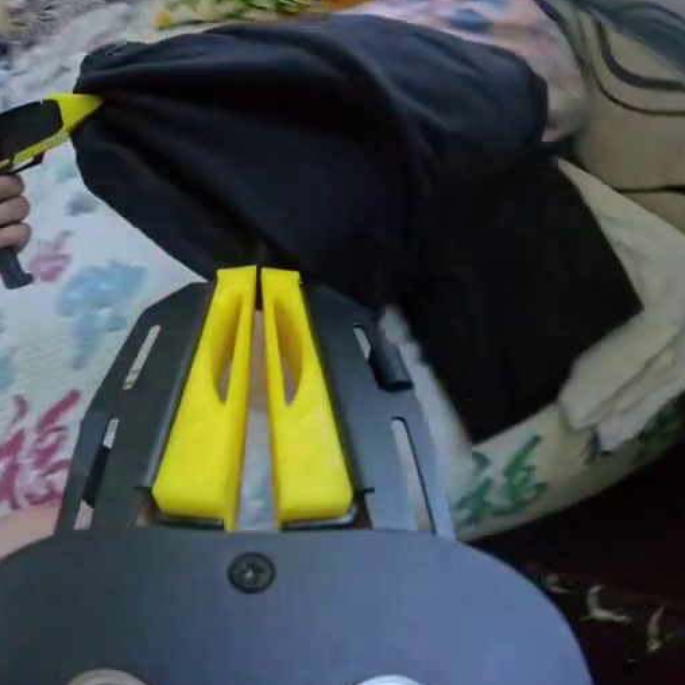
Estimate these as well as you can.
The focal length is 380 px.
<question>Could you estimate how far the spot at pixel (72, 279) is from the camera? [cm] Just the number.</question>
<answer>47.2</answer>
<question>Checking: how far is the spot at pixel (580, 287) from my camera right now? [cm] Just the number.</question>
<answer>35.5</answer>
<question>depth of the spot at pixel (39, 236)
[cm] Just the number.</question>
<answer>51.8</answer>
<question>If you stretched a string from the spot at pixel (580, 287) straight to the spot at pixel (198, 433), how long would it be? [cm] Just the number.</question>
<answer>40.0</answer>
